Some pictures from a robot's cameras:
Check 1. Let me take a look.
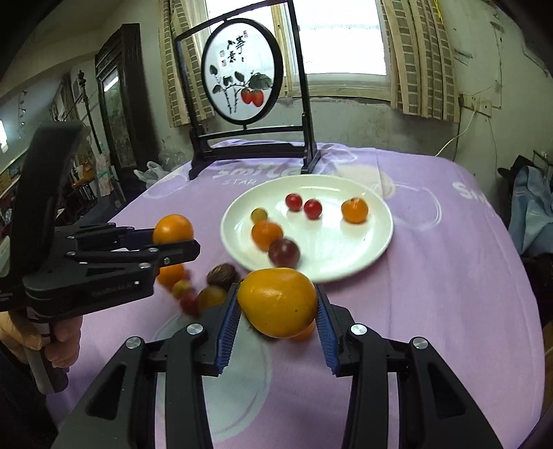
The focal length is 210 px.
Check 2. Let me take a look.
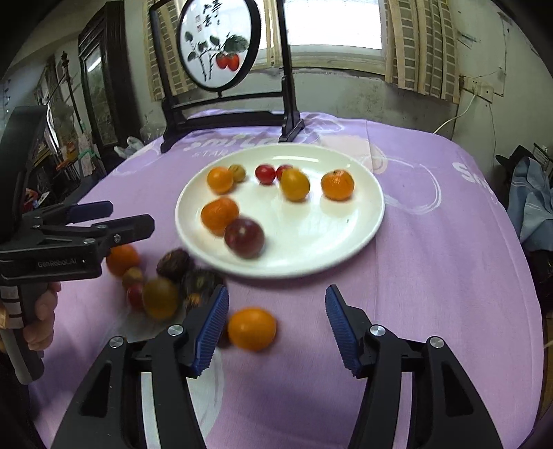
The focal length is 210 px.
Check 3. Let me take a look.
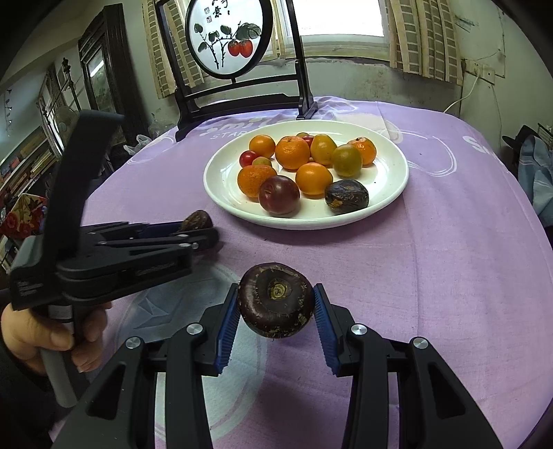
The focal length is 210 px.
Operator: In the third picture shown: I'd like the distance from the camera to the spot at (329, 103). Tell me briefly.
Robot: That's 462 mm.
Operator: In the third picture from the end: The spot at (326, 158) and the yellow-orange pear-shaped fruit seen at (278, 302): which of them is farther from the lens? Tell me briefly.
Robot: the spot at (326, 158)
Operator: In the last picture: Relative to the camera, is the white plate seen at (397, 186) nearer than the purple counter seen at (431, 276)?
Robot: No.
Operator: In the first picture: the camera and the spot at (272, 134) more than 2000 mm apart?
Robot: No.
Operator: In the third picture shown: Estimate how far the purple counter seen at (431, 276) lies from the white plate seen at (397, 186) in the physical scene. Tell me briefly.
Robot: About 95 mm, straight-line.
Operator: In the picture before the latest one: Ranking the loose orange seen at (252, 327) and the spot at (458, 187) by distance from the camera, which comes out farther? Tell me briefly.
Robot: The spot at (458, 187), I'd say.
